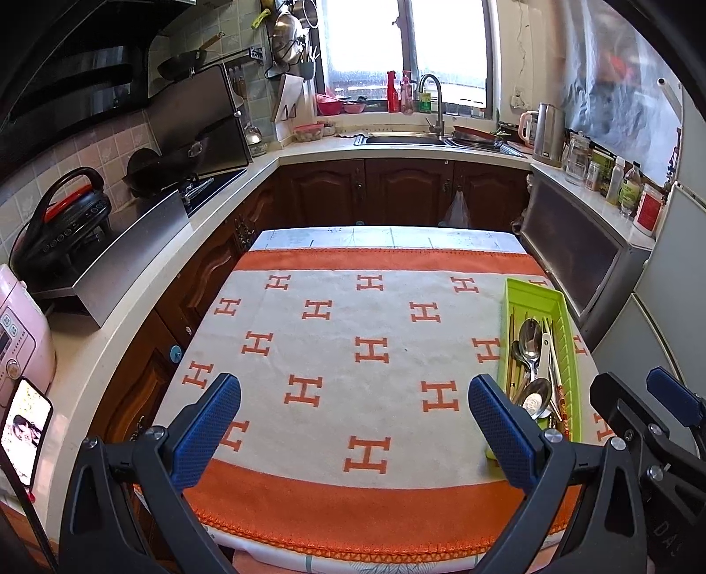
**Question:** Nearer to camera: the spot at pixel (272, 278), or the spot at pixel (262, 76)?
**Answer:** The spot at pixel (272, 278).

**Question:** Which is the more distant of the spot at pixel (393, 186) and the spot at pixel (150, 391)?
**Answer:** The spot at pixel (393, 186).

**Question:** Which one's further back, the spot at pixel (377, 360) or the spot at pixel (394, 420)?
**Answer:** The spot at pixel (377, 360).

